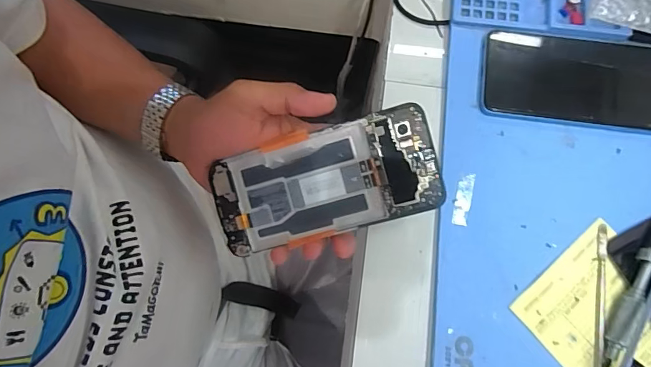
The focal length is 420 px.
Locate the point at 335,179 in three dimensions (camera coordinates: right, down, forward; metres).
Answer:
(0.007, -0.003, 0.311)

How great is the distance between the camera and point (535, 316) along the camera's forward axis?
31.6 centimetres

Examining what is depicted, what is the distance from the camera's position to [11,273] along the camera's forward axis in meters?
0.264

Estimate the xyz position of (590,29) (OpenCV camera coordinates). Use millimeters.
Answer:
(226, -131, 358)

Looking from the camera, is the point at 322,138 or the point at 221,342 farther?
the point at 221,342

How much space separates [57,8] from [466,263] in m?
0.419

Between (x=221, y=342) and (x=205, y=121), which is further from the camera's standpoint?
(x=221, y=342)

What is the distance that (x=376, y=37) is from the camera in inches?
19.81

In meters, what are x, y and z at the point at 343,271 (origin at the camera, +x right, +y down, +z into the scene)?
(0.024, 0.118, 0.565)

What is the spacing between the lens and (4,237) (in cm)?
25.7

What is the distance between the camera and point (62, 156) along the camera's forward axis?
0.310 meters

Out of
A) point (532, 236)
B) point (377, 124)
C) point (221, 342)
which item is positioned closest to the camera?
point (377, 124)

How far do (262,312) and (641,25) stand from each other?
455mm

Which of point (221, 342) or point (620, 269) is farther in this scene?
point (221, 342)

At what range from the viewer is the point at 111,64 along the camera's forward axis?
1.190 ft

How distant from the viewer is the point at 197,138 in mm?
312

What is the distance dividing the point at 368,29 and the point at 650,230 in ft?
1.122

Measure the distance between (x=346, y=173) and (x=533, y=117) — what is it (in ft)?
0.558

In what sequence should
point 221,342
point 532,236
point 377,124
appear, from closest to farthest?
point 377,124, point 532,236, point 221,342

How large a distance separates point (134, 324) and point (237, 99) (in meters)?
0.192

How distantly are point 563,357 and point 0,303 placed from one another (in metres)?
0.383

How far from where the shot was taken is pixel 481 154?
13.66 inches

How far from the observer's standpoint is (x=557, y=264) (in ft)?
1.069
